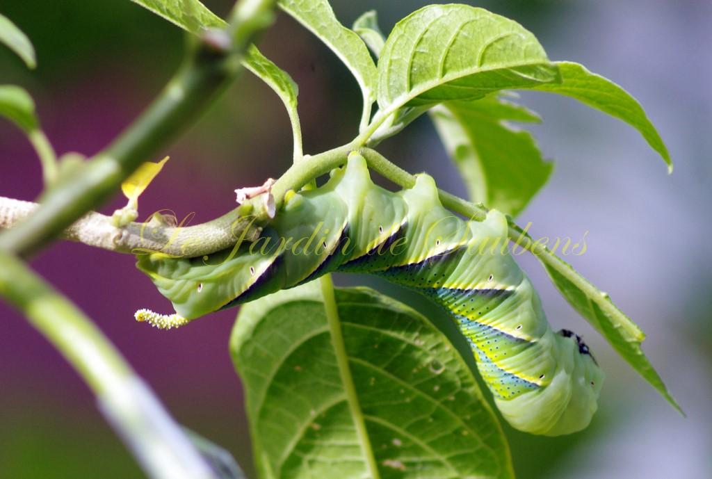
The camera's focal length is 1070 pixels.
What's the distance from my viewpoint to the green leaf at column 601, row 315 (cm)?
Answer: 23.6 cm
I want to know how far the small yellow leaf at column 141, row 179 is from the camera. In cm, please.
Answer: 18.1 cm
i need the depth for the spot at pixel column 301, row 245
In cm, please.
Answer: 22.3 cm
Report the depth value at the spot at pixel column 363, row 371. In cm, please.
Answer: 25.3 cm
